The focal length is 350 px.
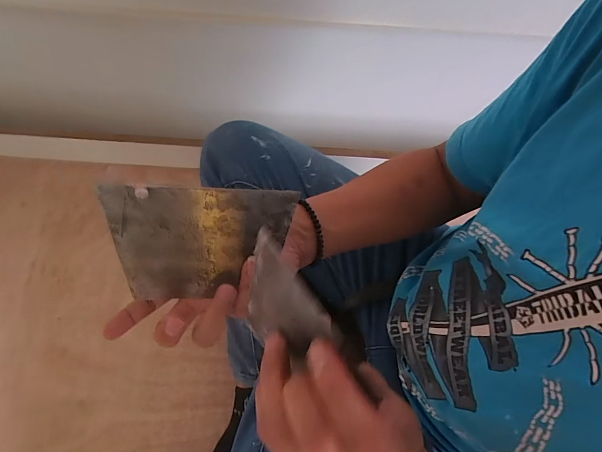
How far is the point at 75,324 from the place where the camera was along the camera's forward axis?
0.586 m

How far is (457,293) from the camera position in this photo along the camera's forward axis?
1.172 feet

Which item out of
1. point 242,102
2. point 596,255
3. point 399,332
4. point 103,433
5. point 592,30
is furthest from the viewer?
point 242,102

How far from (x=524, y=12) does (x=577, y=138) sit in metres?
0.373

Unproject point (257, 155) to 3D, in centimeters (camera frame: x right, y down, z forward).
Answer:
(-6.0, -9.4, 48.1)

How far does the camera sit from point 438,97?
64.7 cm

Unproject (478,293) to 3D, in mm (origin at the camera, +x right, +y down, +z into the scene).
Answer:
(163, 63, 332)

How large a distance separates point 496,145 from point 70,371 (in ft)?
2.245

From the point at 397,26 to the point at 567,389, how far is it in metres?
0.478

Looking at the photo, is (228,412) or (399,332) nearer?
(399,332)

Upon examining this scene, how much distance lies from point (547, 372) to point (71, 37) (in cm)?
71.6

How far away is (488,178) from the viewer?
0.363 meters

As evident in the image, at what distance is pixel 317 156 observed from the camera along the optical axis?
51.3 cm

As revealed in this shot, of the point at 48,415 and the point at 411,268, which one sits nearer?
the point at 411,268

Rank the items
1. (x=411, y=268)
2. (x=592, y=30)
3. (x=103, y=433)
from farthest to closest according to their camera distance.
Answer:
(x=103, y=433)
(x=411, y=268)
(x=592, y=30)

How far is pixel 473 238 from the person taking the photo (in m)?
0.321

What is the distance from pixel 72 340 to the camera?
0.576 meters

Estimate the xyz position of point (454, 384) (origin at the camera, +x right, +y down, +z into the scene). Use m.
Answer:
(0.140, 0.146, 0.322)

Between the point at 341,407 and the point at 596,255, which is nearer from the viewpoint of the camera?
the point at 341,407

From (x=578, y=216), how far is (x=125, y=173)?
672 millimetres

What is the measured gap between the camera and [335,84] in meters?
0.643

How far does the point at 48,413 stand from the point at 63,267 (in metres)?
0.243

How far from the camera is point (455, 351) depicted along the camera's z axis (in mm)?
328
